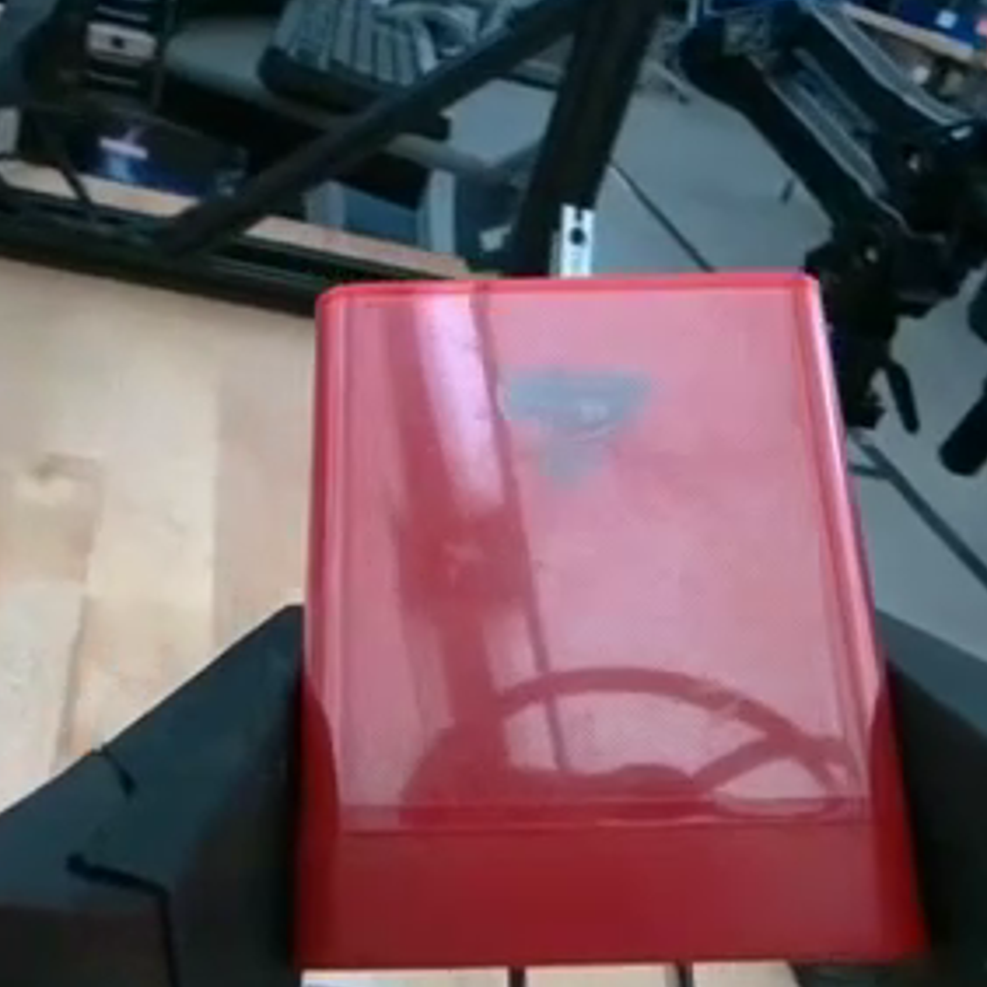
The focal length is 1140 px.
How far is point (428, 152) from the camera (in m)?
0.904
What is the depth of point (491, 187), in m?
0.943
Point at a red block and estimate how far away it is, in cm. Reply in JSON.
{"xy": [593, 617], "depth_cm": 8.8}
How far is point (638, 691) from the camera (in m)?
0.086
